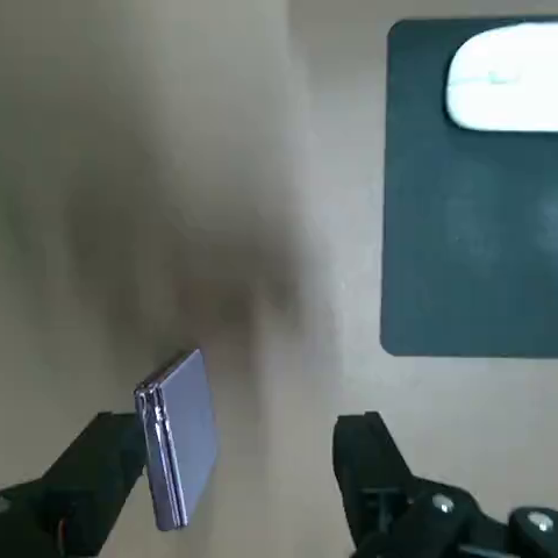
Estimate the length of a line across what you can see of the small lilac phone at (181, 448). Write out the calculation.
Physical size: about 7.3 cm
Opposite edges: (167, 367), (192, 511)
Size in the image = sqrt((192 - 167)^2 + (511 - 367)^2) = 146 px
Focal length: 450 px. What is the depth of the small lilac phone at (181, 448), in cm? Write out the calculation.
Depth = focal length * physical size / size in the image = 450 * 7.3 / 146 = 22.5 cm
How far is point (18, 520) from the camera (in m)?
0.09
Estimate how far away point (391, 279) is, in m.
0.29
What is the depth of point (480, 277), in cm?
28.4
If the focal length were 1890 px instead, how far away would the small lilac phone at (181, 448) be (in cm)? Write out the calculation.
Depth = focal length * physical size / size in the image = 1890 * 7.3 / 146 = 94.5 cm
